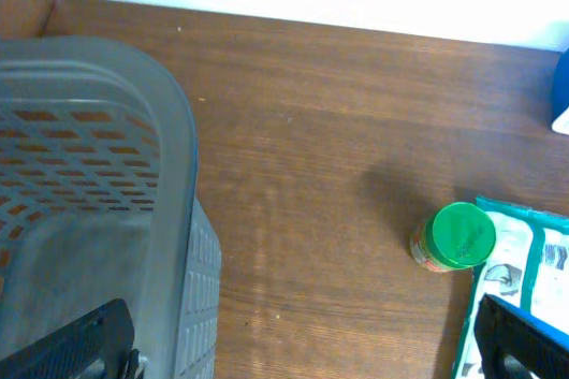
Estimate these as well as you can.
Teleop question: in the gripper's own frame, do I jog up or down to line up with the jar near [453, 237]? down
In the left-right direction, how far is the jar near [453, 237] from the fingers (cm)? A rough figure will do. right by 15 cm
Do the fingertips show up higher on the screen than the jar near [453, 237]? no
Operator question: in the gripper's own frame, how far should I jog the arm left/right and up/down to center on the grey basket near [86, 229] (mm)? left by 264 mm; down by 148 mm
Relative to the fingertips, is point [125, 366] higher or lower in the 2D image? lower
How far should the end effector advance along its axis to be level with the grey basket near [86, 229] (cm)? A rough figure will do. 28 cm
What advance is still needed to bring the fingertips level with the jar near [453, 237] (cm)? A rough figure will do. 23 cm
